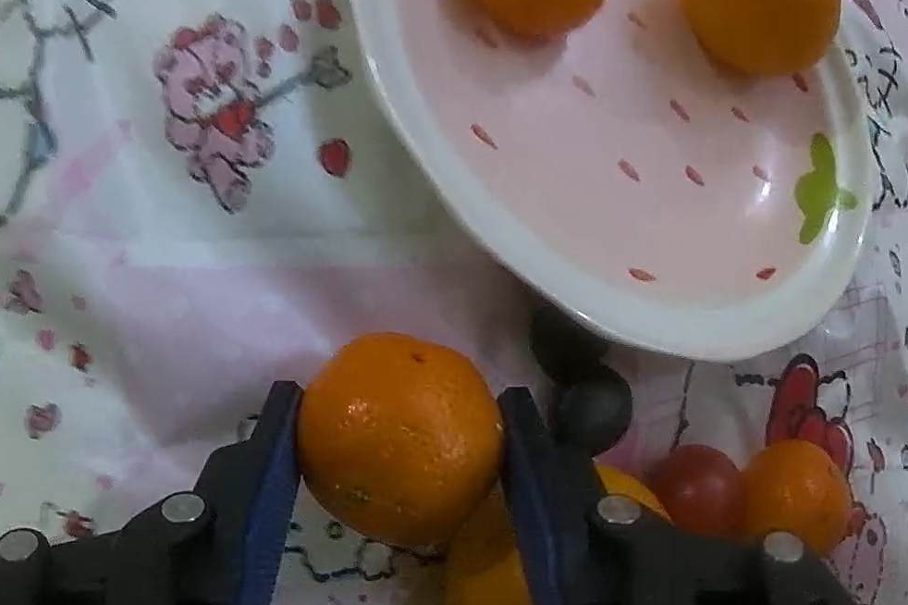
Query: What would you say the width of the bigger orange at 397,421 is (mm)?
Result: It's about 39 millimetres across.
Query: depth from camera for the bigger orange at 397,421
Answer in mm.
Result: 98 millimetres, roughly.
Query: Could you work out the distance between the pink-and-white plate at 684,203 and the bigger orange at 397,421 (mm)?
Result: I'd say 125 millimetres.
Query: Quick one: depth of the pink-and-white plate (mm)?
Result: I'd say 168 millimetres.
